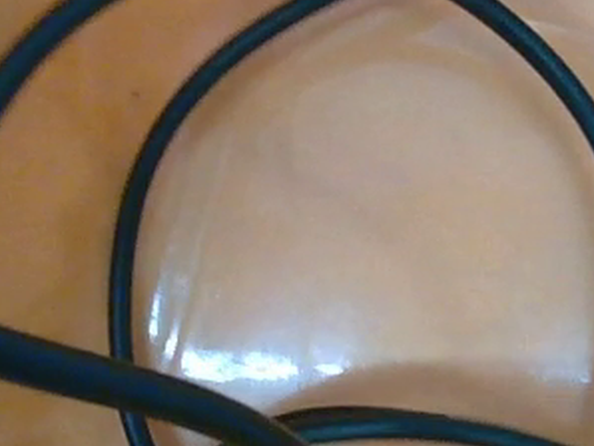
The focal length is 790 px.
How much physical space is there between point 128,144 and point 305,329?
37 mm

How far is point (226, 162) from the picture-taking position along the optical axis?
0.112 m

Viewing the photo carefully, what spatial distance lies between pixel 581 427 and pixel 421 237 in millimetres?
34

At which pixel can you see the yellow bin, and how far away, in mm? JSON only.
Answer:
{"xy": [407, 176], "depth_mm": 108}

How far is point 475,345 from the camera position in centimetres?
10.7

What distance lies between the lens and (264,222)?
0.365 ft

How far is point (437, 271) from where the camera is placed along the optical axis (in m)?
0.108

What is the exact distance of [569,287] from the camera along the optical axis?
0.344 feet

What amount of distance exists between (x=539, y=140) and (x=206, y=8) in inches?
1.95

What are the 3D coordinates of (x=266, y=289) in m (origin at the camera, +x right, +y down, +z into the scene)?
(-0.004, 0.010, 0.111)

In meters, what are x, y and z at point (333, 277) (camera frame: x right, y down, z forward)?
(0.005, 0.008, 0.110)

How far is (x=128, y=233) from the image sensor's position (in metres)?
0.113

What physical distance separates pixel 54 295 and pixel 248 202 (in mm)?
31

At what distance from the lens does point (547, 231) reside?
0.105 metres

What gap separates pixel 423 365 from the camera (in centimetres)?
10.8
